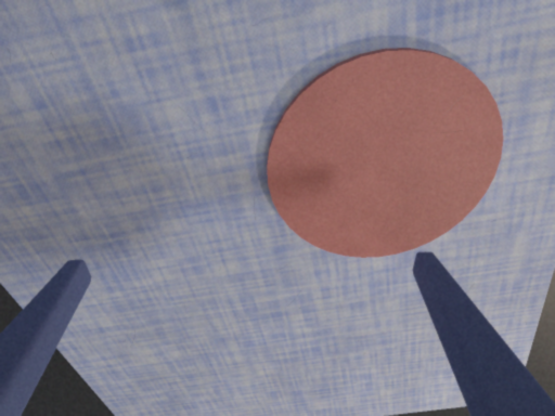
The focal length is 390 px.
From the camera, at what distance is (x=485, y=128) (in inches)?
6.08

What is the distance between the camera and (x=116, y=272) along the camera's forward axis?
0.20 meters

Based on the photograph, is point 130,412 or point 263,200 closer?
point 263,200

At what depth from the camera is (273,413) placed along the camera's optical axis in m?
0.29

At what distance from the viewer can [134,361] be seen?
9.72 inches

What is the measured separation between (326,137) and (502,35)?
7.1 cm

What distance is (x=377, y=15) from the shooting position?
134 mm

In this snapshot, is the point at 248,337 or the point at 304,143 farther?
the point at 248,337

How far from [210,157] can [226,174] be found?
0.01 metres

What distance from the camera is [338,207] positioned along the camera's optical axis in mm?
175

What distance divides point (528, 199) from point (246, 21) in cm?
14.8

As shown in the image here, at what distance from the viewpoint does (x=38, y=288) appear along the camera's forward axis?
0.21 m

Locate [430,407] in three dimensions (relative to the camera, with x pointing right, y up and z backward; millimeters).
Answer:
(113, -148, -285)

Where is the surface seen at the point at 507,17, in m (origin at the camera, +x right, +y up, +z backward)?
(0.080, 0.066, -0.135)

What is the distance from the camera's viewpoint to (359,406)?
0.28 meters

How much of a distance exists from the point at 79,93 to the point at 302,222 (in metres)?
0.11
